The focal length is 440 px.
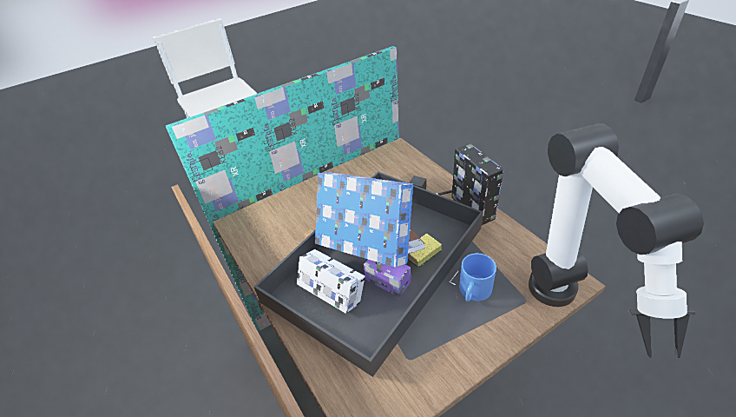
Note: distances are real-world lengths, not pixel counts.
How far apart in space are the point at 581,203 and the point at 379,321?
1.916ft

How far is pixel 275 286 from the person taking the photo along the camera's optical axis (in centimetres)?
129.1

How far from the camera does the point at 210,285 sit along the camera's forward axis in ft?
7.46

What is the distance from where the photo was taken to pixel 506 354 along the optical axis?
1.10 meters

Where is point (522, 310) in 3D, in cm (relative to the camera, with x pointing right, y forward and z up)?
(41.7, 118.7, -27.5)

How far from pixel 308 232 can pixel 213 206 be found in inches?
14.81

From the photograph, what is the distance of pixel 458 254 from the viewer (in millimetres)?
1316

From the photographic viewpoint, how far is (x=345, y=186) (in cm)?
122.9

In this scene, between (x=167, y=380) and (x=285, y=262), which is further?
(x=167, y=380)

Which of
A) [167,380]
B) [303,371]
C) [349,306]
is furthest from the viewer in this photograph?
[167,380]

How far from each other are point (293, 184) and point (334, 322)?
662mm

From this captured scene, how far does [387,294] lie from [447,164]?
1764 mm

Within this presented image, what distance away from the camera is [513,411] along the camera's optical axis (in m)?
1.70

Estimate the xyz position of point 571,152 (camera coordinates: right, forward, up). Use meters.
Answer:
(0.425, 0.920, 0.117)

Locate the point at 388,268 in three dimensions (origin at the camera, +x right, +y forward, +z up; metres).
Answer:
(0.057, 1.235, -0.167)

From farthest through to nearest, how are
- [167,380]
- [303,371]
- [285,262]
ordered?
[167,380] → [285,262] → [303,371]

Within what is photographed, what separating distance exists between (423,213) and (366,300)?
0.39 meters

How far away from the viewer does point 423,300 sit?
3.924ft

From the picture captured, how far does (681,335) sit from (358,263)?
80.8 cm

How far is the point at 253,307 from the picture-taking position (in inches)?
76.37

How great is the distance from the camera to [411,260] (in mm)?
1323

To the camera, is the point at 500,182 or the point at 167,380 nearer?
the point at 500,182

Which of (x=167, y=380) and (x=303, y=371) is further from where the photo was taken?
(x=167, y=380)
